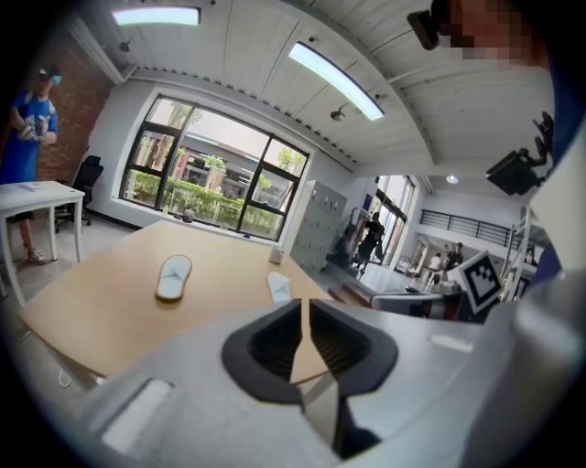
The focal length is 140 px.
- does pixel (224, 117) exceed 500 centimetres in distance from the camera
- no
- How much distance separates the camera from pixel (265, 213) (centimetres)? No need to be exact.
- 276 centimetres
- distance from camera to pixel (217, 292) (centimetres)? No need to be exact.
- 39 centimetres
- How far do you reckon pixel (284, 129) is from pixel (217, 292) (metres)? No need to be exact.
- 2.72 metres
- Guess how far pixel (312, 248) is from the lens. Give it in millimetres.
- 2551 millimetres
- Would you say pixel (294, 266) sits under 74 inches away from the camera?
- yes
